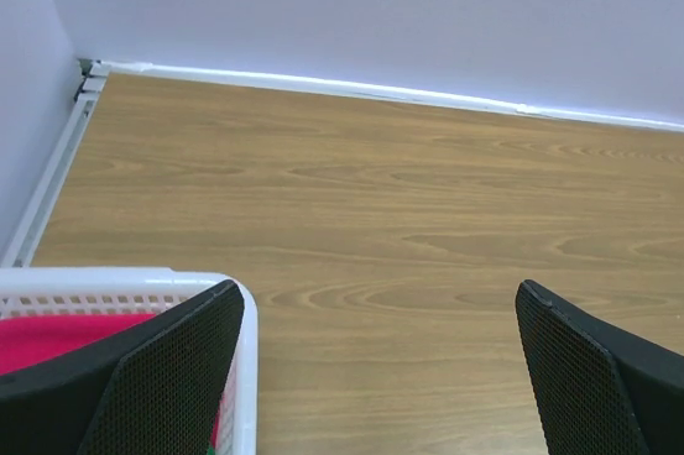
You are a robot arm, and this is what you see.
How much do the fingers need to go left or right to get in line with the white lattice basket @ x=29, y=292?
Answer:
24.9 cm to the left
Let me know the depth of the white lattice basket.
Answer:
33.2 cm
